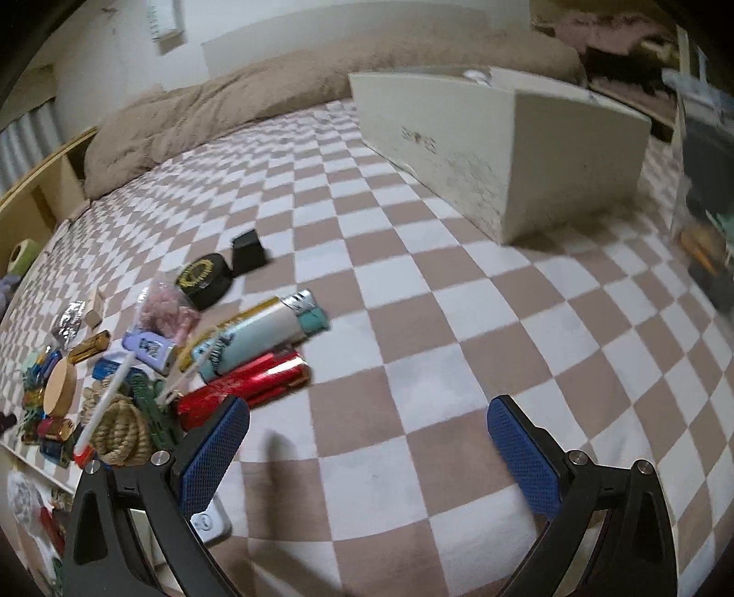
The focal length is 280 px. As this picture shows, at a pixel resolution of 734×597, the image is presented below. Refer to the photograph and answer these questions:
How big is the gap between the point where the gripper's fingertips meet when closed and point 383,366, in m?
0.02

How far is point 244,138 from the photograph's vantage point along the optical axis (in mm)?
524

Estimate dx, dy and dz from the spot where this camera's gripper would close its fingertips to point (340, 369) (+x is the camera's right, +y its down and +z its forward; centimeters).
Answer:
(-1.6, -0.9, 1.2)

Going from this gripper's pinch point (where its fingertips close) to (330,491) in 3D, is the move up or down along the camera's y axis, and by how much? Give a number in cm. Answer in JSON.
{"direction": "down", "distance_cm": 3.7}

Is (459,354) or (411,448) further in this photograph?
(459,354)

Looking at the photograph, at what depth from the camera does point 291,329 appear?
0.15 meters

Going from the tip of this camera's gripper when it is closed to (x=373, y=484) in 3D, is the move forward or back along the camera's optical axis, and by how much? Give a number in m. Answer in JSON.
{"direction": "back", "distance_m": 0.027}

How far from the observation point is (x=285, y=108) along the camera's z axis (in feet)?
2.07

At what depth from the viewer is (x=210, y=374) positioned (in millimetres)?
139

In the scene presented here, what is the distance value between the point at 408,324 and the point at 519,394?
69mm

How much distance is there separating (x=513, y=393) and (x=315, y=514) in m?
0.10

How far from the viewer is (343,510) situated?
96 mm

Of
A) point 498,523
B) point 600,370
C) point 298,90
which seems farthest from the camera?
point 298,90

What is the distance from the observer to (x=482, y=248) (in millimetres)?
188

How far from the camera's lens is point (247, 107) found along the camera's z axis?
2.030ft

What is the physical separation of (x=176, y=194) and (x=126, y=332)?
347 millimetres

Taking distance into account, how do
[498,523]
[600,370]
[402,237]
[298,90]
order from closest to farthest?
[498,523] → [600,370] → [402,237] → [298,90]

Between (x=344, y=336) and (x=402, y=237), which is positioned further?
(x=402, y=237)

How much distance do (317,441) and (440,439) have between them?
55 millimetres

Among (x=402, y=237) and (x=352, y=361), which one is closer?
(x=352, y=361)

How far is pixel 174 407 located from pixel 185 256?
0.591ft

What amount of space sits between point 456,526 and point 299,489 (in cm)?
6.7

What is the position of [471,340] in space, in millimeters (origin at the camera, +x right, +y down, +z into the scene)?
(53, 13, 140)

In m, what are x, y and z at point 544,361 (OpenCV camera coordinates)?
(0.089, 0.023, 0.124)

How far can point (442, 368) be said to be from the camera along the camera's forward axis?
5.24 inches

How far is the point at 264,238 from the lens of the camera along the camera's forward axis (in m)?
0.23

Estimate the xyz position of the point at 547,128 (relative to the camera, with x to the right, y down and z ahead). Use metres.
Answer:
(0.112, -0.118, 0.123)
